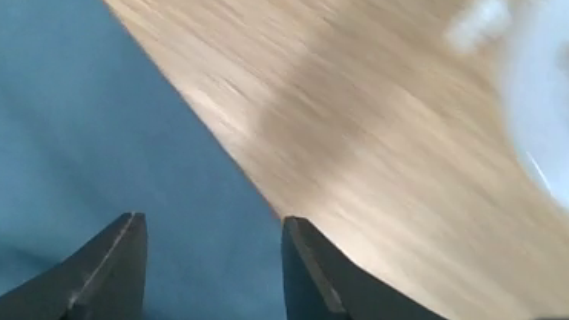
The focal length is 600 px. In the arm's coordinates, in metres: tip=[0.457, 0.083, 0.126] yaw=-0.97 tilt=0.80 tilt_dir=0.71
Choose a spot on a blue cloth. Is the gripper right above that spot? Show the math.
Blue cloth: pixel (37, 126)
Where the gripper would land: (243, 177)
Error right in the picture ~ -0.092 m
Error up in the picture ~ 0.022 m
Picture right, in the arm's axes = (cos(yaw), sin(yaw)) = (cos(-0.97), sin(-0.97)) = (0.565, -0.825)
Picture up, in the arm's axes = (-sin(yaw), cos(yaw)) = (0.825, 0.565)
Move = error right * picture right + error up * picture up = -0.092 * (0.565, -0.825) + 0.022 * (0.825, 0.565) = (-0.034, 0.088) m
Target = tip + move = (0.457, 0.083) + (-0.034, 0.088) = (0.423, 0.171) m
Length of the move = sqrt((-0.034)**2 + 0.088**2) = 0.094 m
Lined up (within 0.02 m)? 0.094 >= 0.02, so no
